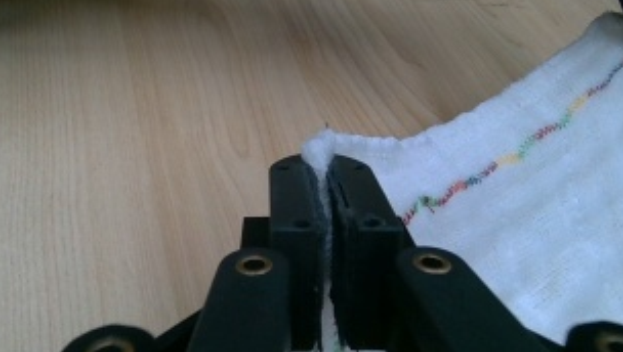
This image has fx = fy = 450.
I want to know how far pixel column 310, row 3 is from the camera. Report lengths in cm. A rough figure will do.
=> 29cm
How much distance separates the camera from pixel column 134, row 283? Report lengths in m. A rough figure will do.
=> 0.16m
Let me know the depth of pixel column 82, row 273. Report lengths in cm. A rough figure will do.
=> 16cm
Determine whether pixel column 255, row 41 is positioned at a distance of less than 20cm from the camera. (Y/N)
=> N
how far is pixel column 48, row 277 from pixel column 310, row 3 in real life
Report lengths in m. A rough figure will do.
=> 0.22m
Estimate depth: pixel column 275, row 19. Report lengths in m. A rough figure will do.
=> 0.27m
